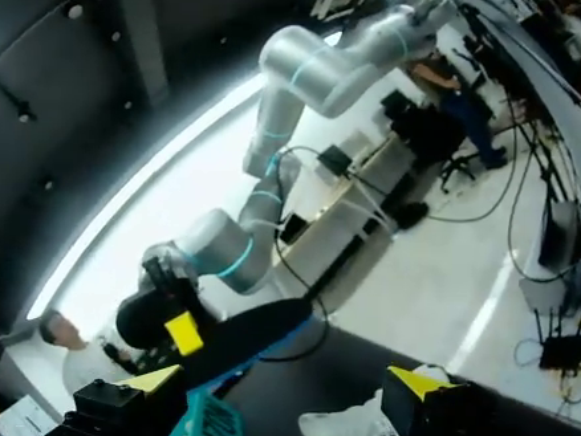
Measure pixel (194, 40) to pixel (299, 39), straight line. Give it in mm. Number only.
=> 3152
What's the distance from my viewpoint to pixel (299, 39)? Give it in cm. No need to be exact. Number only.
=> 43
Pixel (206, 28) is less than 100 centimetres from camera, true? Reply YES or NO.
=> NO
